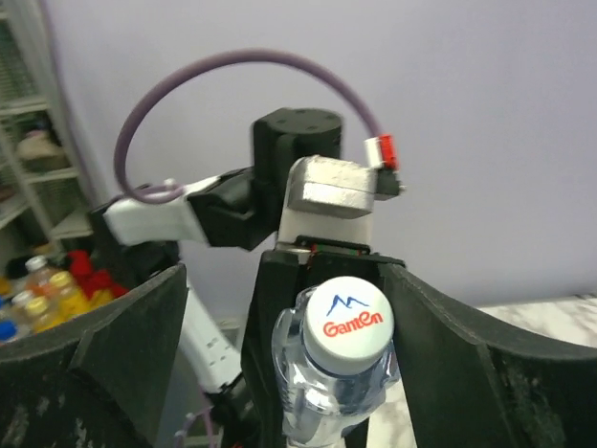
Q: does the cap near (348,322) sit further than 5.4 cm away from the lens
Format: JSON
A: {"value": true}
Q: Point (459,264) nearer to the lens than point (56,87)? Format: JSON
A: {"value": false}
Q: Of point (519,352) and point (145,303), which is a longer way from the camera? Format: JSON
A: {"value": "point (145,303)"}
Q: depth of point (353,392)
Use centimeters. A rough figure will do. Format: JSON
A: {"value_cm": 14}
